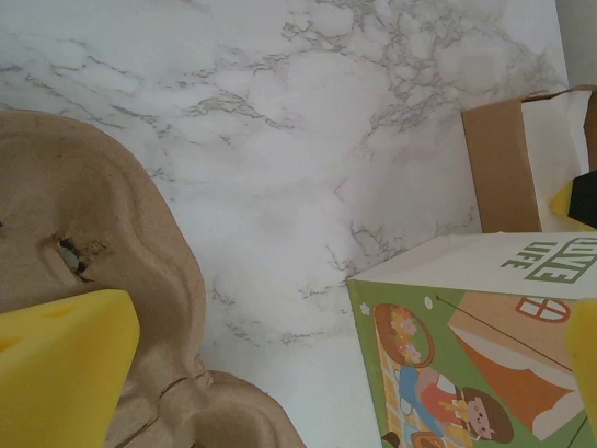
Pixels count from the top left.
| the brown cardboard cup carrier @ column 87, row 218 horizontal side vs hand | left |
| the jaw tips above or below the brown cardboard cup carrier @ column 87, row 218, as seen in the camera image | below |
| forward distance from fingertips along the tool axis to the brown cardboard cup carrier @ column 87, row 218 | 5.4 cm |
